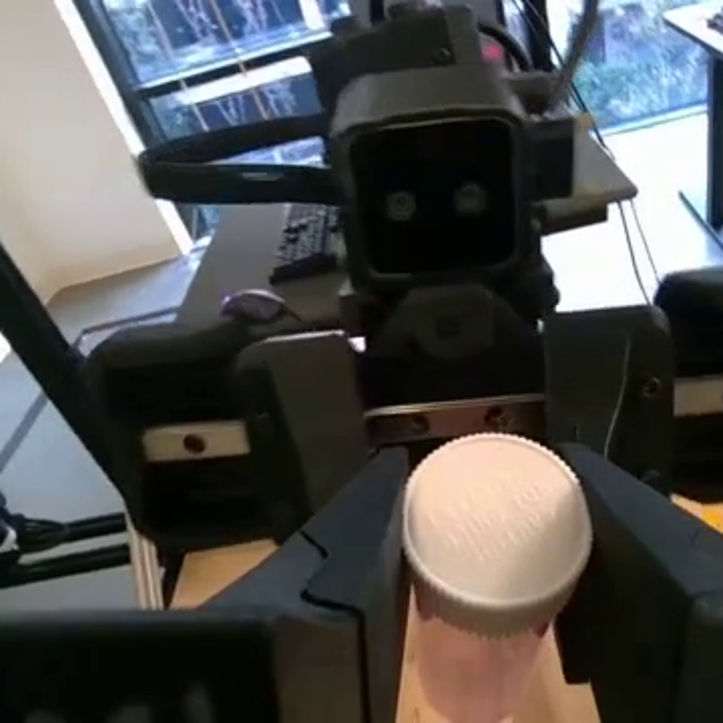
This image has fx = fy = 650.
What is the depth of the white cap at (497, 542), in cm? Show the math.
Physical size ~ 2.7 cm
Edges: (497, 434), (497, 635)
Size in the image = 635 - 434 = 201 px
Depth = focal length * physical size / size in the image = 650 * 2.7 / 201 = 8.7 cm
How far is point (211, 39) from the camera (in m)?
3.233
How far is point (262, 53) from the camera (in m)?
3.301
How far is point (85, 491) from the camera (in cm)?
221.6
